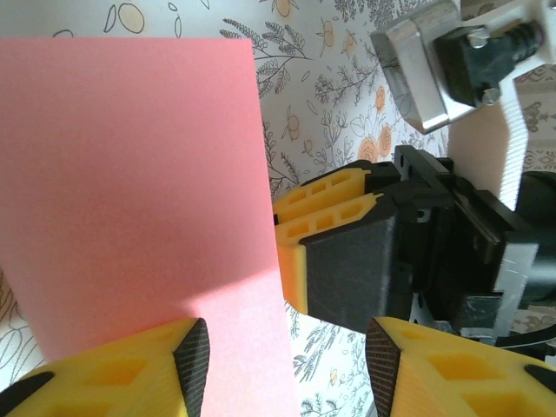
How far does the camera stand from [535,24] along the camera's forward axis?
10.3 centimetres

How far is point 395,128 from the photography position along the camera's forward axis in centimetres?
32.2

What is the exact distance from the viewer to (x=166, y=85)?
0.076 meters

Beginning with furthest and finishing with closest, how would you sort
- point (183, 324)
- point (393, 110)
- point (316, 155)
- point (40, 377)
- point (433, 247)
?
1. point (393, 110)
2. point (316, 155)
3. point (433, 247)
4. point (183, 324)
5. point (40, 377)

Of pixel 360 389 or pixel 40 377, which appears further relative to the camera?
pixel 360 389

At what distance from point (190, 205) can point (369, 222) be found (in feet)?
0.225

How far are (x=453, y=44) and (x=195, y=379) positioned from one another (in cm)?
12.1

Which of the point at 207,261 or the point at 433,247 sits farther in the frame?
the point at 433,247

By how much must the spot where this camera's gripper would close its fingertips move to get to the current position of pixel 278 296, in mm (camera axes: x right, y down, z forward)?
(-3, -7, 11)

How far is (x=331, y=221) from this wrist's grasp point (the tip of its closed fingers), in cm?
5.9

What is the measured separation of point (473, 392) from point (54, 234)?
0.085 metres

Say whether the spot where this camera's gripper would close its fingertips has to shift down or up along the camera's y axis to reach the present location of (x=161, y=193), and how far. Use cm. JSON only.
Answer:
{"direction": "up", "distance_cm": 3.8}

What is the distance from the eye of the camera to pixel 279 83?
0.589 feet

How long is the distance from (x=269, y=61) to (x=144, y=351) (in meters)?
0.147

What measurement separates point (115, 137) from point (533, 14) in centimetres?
12.5

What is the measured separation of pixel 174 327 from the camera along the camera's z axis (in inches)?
3.27

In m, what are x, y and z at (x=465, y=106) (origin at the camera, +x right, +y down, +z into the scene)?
(0.064, -0.036, 0.116)

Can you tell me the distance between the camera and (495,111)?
0.117 meters

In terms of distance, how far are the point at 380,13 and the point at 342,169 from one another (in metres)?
0.173

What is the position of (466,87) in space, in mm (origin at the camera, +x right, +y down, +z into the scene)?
(60, -39, 109)

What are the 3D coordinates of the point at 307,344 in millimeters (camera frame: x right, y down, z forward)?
(19, 94, 234)

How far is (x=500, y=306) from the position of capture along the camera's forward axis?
114 mm

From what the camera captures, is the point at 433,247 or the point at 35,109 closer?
the point at 35,109

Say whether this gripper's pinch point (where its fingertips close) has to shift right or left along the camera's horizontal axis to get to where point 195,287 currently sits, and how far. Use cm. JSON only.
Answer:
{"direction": "left", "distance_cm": 2.4}

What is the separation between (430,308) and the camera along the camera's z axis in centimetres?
13.5

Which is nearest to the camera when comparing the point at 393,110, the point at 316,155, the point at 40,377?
the point at 40,377

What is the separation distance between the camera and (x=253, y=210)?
94mm
